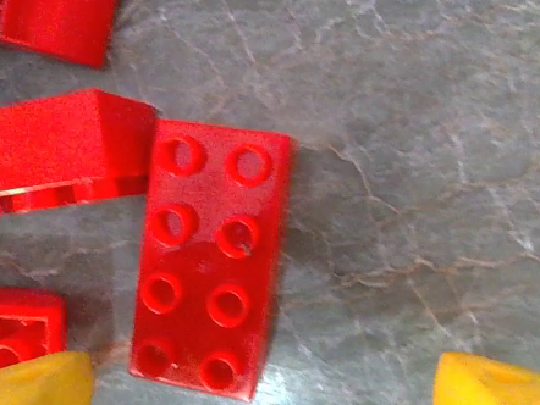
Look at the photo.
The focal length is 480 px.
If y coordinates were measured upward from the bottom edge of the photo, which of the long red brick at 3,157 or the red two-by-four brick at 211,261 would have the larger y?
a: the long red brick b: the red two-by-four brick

a

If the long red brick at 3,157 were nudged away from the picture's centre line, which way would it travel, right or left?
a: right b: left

b

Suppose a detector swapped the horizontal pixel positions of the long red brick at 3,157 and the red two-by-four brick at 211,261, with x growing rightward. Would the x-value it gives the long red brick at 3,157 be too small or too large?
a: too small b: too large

b

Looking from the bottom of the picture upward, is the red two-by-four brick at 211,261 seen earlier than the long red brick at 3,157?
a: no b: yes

b

